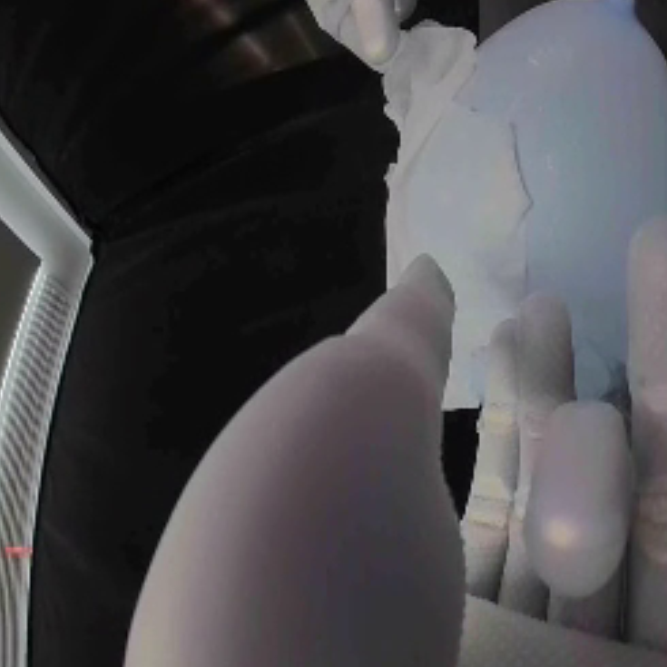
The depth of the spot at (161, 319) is 114.7cm.
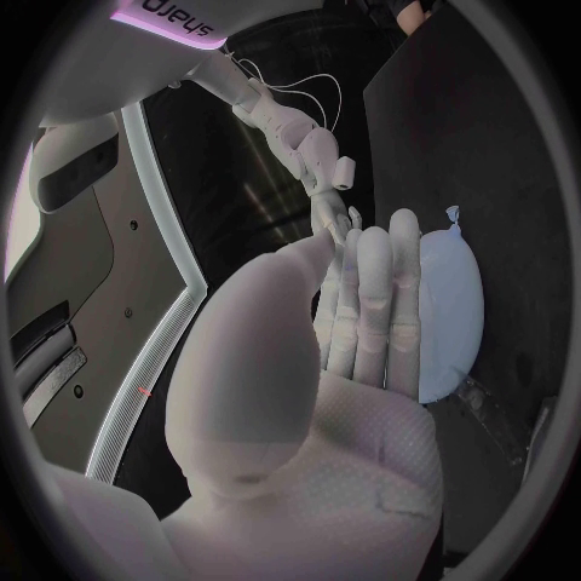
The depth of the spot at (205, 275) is 156.8cm.
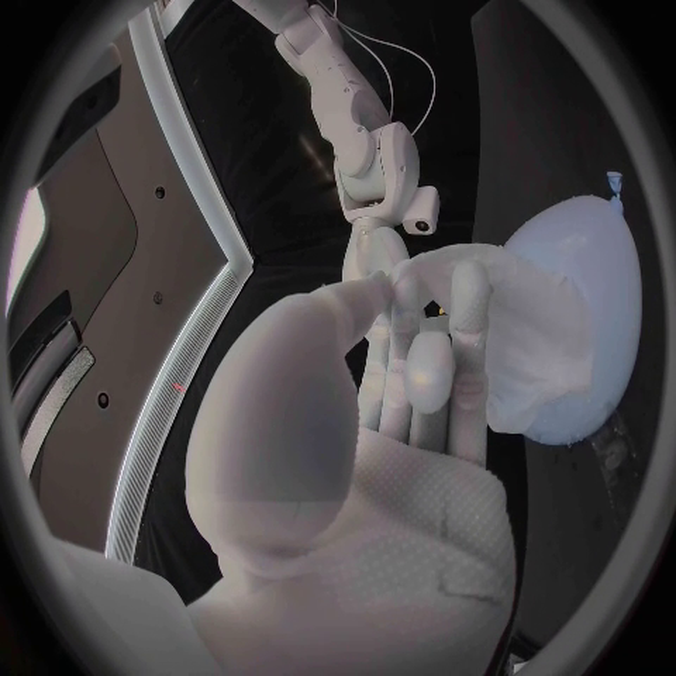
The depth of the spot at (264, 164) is 97.6cm.
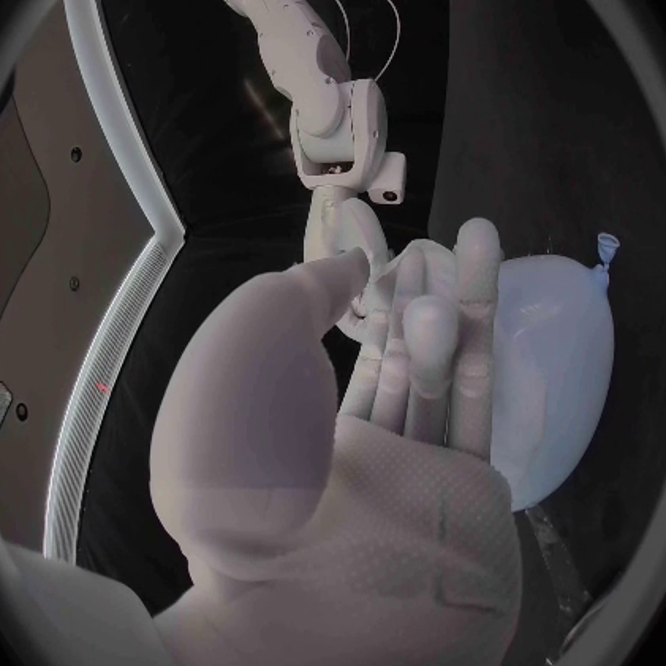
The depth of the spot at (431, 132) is 77.5cm.
